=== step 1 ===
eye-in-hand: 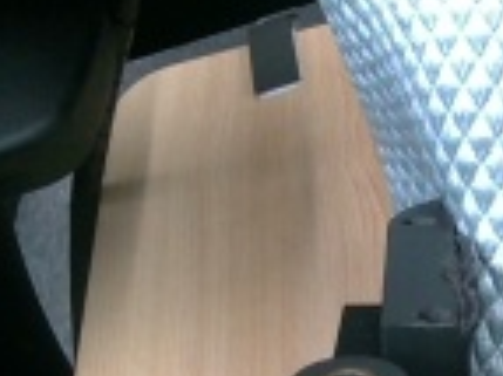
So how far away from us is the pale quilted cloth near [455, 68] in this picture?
9 centimeters

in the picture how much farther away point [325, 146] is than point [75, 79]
7 centimeters

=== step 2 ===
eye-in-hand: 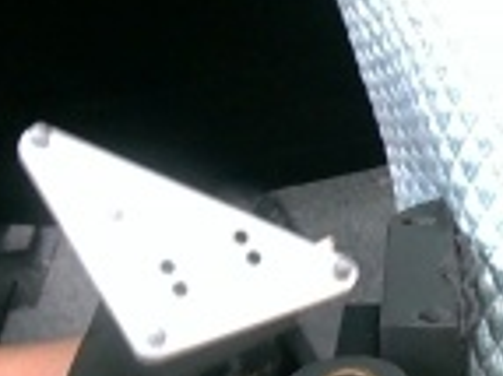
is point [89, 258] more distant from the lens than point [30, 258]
no

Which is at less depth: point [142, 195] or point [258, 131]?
point [142, 195]

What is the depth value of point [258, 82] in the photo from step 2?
120 centimeters

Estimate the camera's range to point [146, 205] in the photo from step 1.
32 centimeters

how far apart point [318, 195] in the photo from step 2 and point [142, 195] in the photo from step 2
120 centimeters

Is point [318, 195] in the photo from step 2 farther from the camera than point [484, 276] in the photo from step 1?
yes

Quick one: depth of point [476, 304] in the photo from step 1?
9 centimeters

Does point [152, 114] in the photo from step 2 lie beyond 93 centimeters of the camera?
yes

